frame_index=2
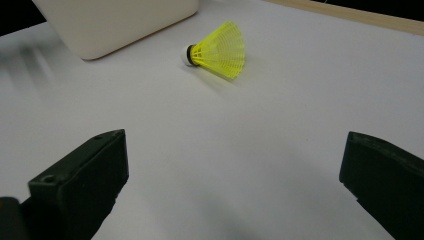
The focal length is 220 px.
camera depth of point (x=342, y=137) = 18.9 cm
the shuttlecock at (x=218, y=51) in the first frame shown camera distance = 26.1 cm
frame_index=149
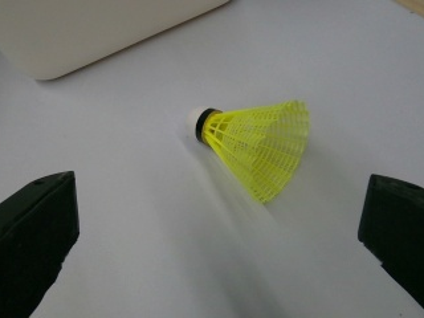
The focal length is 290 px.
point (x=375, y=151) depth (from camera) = 20.9 cm
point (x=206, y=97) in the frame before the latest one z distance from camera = 25.0 cm
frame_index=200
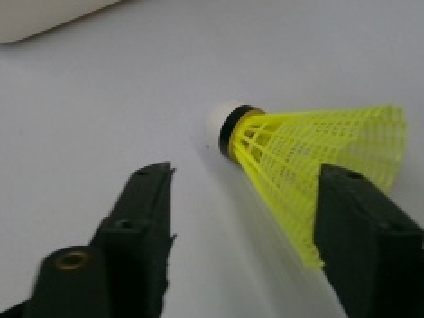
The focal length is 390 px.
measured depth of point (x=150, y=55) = 23.2 cm
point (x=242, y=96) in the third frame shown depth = 20.9 cm
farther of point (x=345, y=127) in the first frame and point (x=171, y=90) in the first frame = point (x=171, y=90) in the first frame
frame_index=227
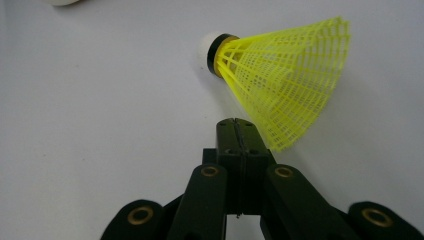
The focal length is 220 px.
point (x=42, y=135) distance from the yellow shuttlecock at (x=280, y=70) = 16.9 cm
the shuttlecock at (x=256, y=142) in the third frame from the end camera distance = 15.6 cm
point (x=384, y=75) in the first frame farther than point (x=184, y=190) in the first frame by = 5.9 cm
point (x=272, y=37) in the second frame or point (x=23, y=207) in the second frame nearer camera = point (x=23, y=207) in the second frame
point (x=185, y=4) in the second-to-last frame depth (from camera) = 25.0 cm
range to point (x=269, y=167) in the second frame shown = 20.6 cm
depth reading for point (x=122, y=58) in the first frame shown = 33.8 cm
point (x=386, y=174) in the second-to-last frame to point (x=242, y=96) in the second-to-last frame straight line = 8.2 cm
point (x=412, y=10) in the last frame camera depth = 14.2 cm
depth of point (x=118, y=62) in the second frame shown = 27.3 cm
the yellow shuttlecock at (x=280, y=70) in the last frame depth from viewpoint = 8.4 cm
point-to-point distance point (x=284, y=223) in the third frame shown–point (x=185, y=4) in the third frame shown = 16.9 cm
